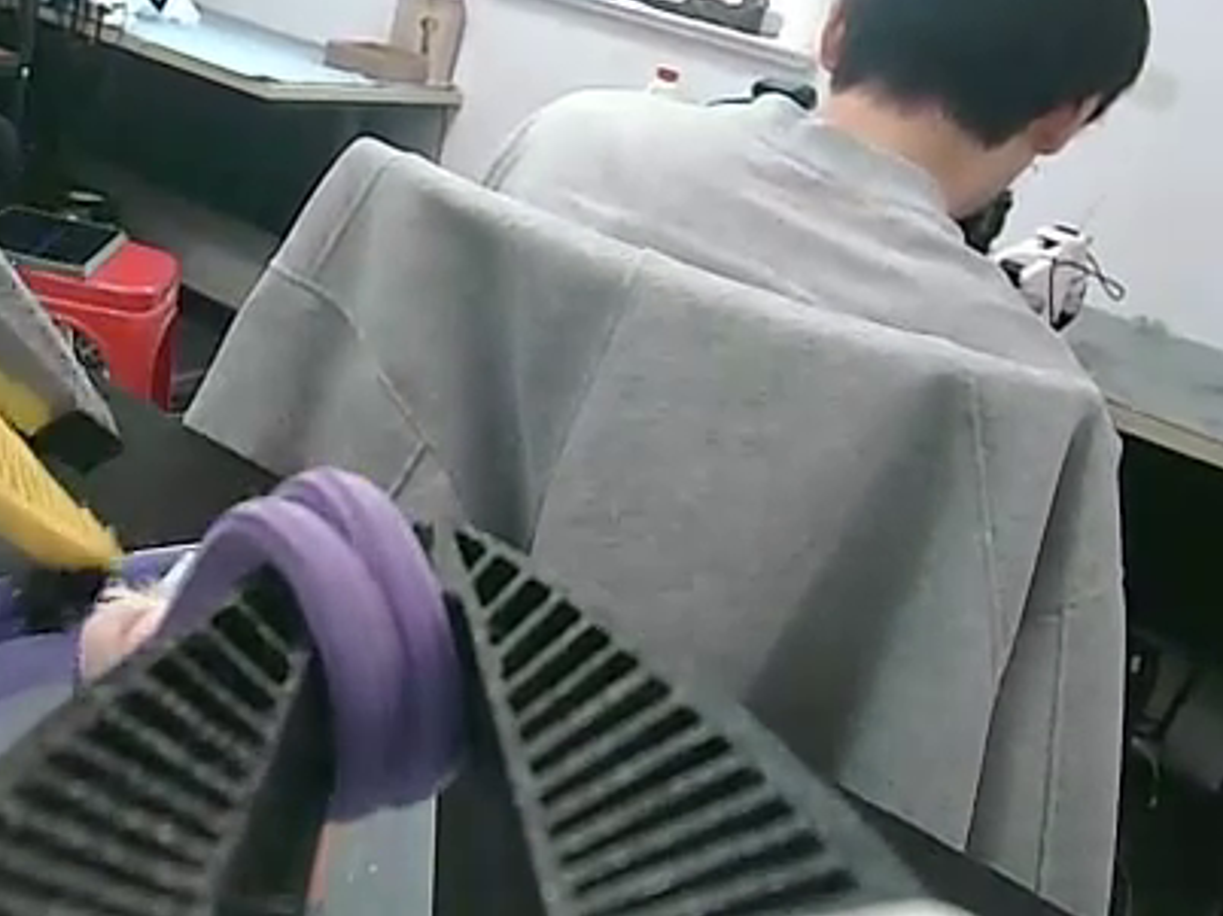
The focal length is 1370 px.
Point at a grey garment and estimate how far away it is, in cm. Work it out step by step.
Location: (847, 518)
Edges: (302, 220), (1122, 667)
Apparent span = √((1122 − 302)² + (667 − 220)²) = 934 px
True span ≈ 57.7 cm
Distance from the camera = focal length × true span / apparent span = 1370 × 57.7 / 934 = 84.6 cm
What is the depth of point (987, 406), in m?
0.813
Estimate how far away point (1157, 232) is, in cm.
193.2
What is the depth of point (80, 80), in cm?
265.4
